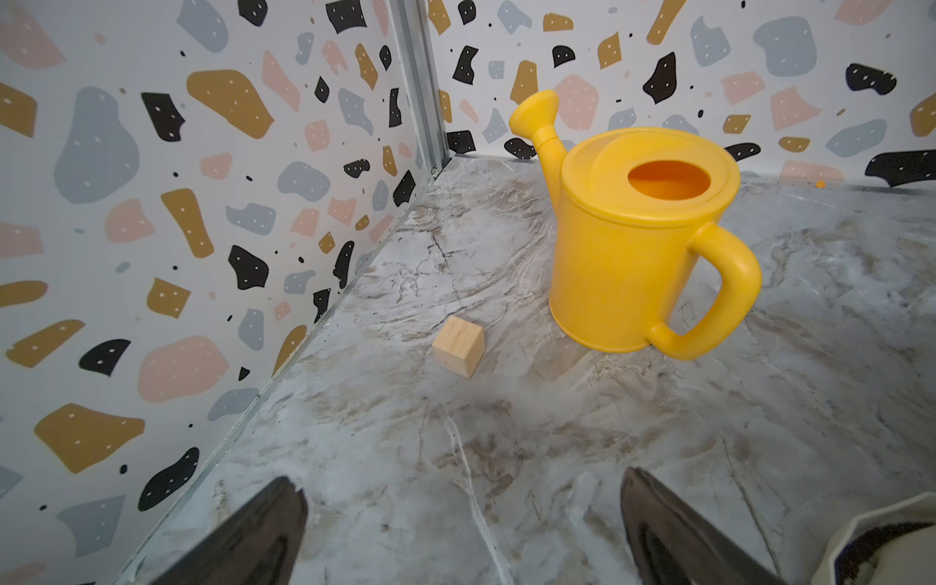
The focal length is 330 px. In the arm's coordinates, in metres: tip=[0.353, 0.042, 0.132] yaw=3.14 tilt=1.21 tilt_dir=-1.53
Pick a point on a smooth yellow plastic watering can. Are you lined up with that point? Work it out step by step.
Smooth yellow plastic watering can: pixel (625, 175)
Spot straight below the gripper: (489, 555)
Offset right in the image ≈ 0.097 m
Offset up in the image ≈ 0.154 m
Image right, in the arm's axes = (cos(yaw), sin(yaw)) = (cos(3.14), sin(3.14)) = (-1.000, 0.002)
Image up, in the arm's axes = (-sin(yaw), cos(yaw)) = (-0.002, -1.000)
Move = offset right × image right + offset up × image up = 0.097 × (-1.000, 0.002) + 0.154 × (-0.002, -1.000) = (-0.097, -0.154) m
Goal = tip + move = (0.353, 0.042) + (-0.097, -0.154) = (0.256, -0.112) m
Length of the move = √((-0.097)² + (-0.154)²) = 0.182 m
Lined up (within 0.02 m)? 0.182 ≥ 0.02, so no
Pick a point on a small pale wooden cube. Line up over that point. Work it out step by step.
Small pale wooden cube: pixel (459, 342)
Spot straight below the gripper: (489, 555)
Offset right in the image ≈ -0.013 m
Offset up in the image ≈ 0.120 m
Image right, in the arm's axes = (cos(yaw), sin(yaw)) = (cos(3.14), sin(3.14)) = (-1.000, 0.002)
Image up, in the arm's axes = (-sin(yaw), cos(yaw)) = (-0.002, -1.000)
Move = offset right × image right + offset up × image up = -0.013 × (-1.000, 0.002) + 0.120 × (-0.002, -1.000) = (0.013, -0.120) m
Goal = tip + move = (0.353, 0.042) + (0.013, -0.120) = (0.366, -0.078) m
Length of the move = √(0.013² + (-0.120)²) = 0.121 m
Lined up to begin with (within 0.02 m)? 0.121 ≥ 0.02, so no
